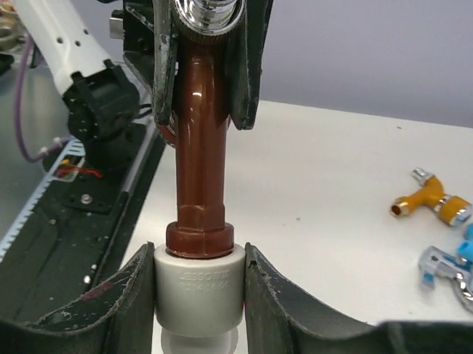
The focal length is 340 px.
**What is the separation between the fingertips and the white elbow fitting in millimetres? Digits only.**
28

